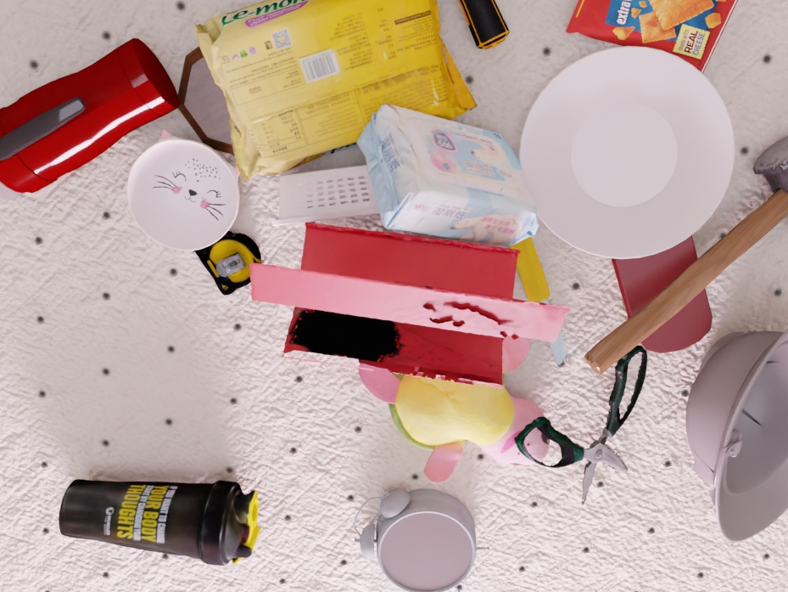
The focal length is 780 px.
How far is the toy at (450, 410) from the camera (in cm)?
86.1
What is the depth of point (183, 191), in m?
0.789
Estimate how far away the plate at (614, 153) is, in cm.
78.2
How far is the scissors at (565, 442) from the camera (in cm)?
87.3
